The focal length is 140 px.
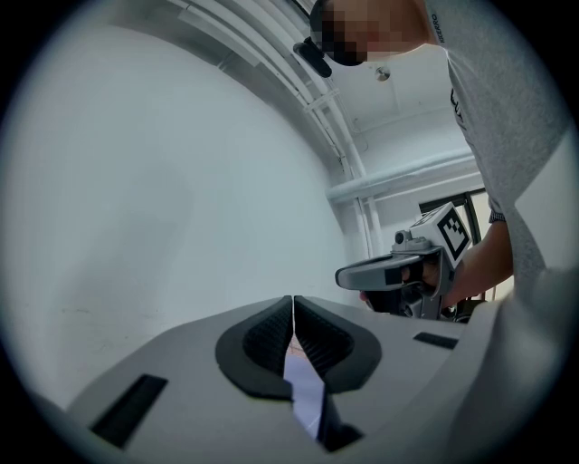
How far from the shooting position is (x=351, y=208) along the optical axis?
1.835 metres

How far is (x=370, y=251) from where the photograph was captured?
159.1 cm

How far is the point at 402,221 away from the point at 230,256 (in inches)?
75.72

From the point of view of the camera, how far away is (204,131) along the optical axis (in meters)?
0.502

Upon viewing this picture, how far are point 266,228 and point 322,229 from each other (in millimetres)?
700

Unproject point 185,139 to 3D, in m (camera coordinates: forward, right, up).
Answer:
(0.427, -0.440, 0.375)

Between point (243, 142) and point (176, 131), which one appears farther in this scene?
point (243, 142)

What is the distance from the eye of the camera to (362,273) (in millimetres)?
153

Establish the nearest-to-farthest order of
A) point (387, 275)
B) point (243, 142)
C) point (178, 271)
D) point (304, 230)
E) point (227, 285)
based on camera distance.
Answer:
point (387, 275), point (178, 271), point (227, 285), point (243, 142), point (304, 230)

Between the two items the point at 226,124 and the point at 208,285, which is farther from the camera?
the point at 226,124

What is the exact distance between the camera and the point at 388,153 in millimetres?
1529

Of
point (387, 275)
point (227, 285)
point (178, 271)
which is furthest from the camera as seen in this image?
point (227, 285)

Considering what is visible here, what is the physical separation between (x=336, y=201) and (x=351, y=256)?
0.767 metres

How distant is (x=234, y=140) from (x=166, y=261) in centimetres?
67.1

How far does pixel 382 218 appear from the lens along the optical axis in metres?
1.599

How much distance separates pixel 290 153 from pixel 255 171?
53.8cm

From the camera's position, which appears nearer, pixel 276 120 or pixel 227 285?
pixel 227 285

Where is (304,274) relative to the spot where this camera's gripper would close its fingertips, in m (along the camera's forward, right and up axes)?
(0.792, 0.088, -0.256)

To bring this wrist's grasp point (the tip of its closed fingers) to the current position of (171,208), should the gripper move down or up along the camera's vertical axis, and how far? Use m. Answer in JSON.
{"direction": "up", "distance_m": 0.120}

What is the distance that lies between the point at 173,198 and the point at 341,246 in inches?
64.11

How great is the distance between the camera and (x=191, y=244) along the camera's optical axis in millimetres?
407

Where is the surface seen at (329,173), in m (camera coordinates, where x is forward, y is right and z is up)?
(1.866, 0.573, 0.802)

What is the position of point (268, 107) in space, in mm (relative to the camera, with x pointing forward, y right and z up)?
(987, -199, 1096)

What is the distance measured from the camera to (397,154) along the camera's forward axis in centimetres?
145.8

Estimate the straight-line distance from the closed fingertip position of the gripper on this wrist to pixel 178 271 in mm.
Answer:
446

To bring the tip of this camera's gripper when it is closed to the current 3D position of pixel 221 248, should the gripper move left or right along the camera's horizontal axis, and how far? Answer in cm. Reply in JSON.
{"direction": "left", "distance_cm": 27.7}

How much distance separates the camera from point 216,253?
0.477m
